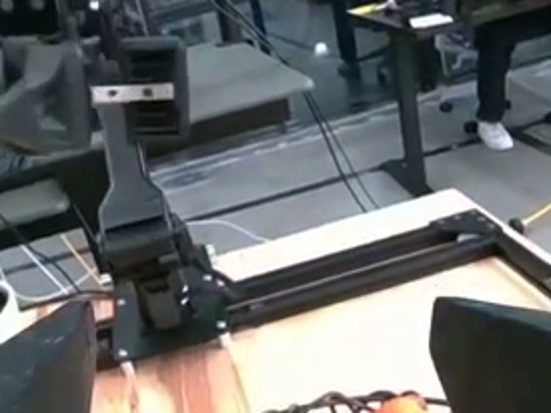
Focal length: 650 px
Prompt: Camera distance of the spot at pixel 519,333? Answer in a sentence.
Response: The spot at pixel 519,333 is at a depth of 8.9 centimeters.

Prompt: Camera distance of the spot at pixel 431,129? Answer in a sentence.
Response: The spot at pixel 431,129 is at a depth of 369.3 centimeters.

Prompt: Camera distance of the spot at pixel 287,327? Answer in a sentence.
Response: The spot at pixel 287,327 is at a depth of 68.2 centimeters.

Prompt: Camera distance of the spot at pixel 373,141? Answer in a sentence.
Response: The spot at pixel 373,141 is at a depth of 371.5 centimeters.

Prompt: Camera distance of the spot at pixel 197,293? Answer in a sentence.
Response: The spot at pixel 197,293 is at a depth of 70.6 centimeters.

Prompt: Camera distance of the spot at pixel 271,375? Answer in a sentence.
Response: The spot at pixel 271,375 is at a depth of 61.5 centimeters.

